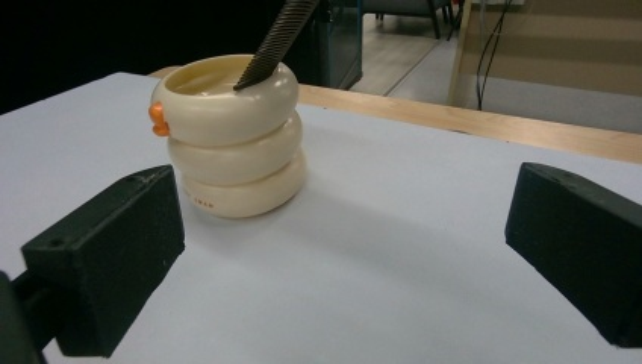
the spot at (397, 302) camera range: 19.1 cm.
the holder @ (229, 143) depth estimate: 20.9 cm.
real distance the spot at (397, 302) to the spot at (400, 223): 6.5 cm.
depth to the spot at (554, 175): 8.1 cm.
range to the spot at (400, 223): 24.1 cm.
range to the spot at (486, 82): 133.6 cm.
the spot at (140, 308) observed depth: 7.2 cm.
